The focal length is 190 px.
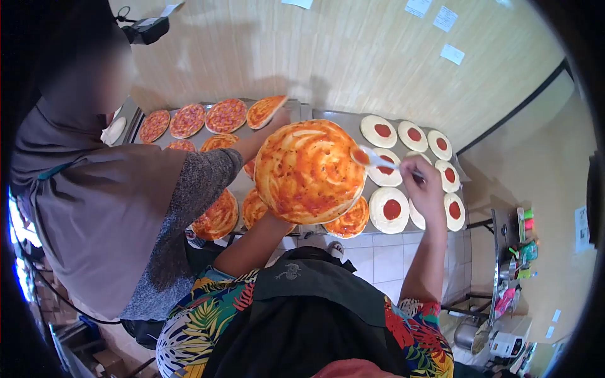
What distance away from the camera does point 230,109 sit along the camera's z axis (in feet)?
2.506

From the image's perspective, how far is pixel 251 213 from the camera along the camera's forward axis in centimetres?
64.5

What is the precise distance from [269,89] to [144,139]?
0.673 meters

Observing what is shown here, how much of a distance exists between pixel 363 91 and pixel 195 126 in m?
0.794

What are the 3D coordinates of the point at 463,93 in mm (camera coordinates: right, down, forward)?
(811, -544, 636)

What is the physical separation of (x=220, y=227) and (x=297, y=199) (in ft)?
1.317

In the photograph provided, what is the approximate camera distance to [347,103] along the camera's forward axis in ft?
2.882

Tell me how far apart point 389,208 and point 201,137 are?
0.873m

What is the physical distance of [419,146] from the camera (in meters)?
0.882

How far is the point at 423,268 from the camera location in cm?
31.6

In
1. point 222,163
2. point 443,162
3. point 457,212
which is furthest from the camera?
point 443,162

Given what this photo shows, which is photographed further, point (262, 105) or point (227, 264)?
point (262, 105)

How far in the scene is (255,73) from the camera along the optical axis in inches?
26.99

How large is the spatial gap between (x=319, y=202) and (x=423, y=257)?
234 millimetres

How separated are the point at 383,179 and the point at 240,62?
0.794m

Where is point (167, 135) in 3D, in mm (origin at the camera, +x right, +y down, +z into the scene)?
(-662, -301, 715)

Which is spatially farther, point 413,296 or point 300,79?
point 300,79

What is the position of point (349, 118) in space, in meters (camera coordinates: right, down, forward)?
(0.227, -0.428, 0.946)

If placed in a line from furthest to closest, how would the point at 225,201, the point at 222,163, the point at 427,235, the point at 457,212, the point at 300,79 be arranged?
1. the point at 457,212
2. the point at 300,79
3. the point at 225,201
4. the point at 222,163
5. the point at 427,235

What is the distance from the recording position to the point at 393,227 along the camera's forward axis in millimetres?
744

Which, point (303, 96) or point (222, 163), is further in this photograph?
point (303, 96)

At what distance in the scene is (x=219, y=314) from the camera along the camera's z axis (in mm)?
188

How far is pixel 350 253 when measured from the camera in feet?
4.640
